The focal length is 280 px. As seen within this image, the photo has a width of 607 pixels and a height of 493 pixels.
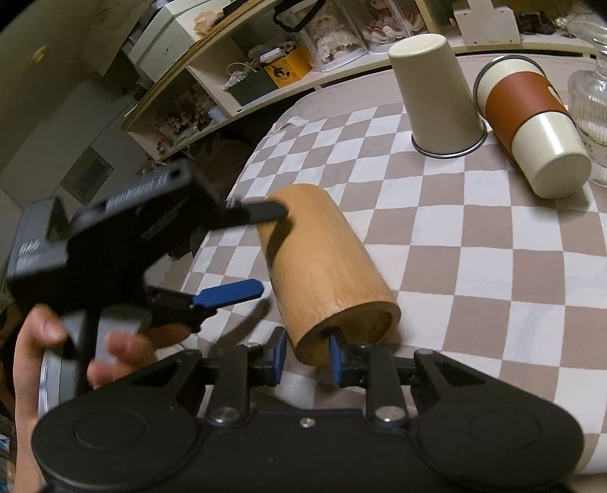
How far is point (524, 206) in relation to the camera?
170mm

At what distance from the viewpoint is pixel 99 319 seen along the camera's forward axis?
132 mm

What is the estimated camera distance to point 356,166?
298 mm

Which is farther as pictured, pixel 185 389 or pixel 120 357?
pixel 120 357

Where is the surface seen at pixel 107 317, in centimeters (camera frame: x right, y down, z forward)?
(-12.0, 3.2, 13.4)

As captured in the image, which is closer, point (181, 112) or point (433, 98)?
point (433, 98)

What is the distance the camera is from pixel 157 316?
0.550 ft

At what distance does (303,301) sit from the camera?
129 mm

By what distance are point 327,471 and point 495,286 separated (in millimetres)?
171

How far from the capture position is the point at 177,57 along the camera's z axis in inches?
25.82

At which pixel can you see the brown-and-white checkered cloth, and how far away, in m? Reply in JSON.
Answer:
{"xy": [493, 266], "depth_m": 0.166}

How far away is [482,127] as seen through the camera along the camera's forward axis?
21.9 cm

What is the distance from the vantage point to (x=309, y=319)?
12.2 cm

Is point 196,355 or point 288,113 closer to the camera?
point 196,355

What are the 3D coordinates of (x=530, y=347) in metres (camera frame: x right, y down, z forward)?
(0.133, 0.051, 0.127)

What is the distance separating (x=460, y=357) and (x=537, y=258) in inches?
3.47

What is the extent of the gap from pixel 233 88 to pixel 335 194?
785mm

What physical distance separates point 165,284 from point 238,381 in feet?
3.59
